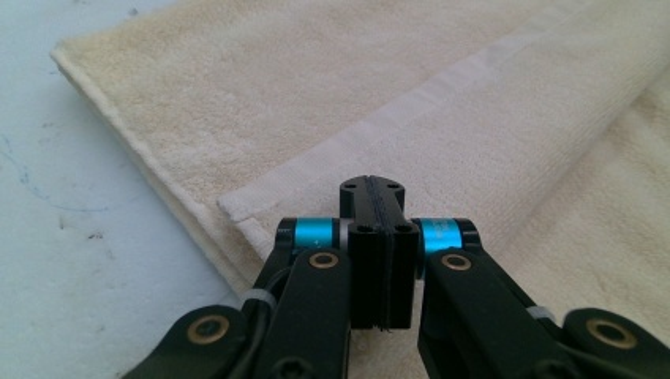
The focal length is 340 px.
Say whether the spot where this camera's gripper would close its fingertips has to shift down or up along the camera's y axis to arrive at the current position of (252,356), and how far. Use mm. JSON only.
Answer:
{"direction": "down", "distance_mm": 19}

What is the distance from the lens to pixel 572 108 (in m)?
0.183

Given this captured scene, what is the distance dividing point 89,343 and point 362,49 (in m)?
0.184

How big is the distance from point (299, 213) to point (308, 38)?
122 mm

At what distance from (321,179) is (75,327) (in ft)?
0.328

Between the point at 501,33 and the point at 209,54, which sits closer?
the point at 209,54

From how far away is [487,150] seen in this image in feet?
0.535

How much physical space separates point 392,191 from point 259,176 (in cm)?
6.0

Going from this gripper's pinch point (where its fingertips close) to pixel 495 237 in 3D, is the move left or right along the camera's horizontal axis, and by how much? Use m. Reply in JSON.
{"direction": "right", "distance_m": 0.051}

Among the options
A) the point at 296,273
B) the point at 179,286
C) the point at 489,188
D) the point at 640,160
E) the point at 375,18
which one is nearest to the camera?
the point at 296,273

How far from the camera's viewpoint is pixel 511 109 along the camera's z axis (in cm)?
18.0

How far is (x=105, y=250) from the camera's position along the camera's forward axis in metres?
0.129

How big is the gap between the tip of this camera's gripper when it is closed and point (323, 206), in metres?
0.020

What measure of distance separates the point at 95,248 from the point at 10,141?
71 millimetres

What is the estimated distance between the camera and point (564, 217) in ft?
0.498

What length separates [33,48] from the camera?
18.0 cm

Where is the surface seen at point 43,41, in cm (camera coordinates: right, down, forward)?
(-15.7, -8.0, 18.3)

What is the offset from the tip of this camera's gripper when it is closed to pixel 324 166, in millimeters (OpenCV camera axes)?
(-14, -17, 34)

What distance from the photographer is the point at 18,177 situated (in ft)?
0.464

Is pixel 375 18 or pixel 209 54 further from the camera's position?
pixel 375 18

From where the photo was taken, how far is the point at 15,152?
5.79 inches

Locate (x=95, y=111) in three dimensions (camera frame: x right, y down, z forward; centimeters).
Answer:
(-11.0, -3.6, 15.6)

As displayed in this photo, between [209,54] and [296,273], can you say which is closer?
[296,273]

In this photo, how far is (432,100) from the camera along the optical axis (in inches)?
7.13

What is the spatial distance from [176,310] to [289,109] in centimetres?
10.1

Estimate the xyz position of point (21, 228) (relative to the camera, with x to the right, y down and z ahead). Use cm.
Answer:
(-12.0, 1.5, 13.0)

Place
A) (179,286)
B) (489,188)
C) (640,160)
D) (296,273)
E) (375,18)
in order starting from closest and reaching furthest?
(296,273) → (179,286) → (489,188) → (640,160) → (375,18)
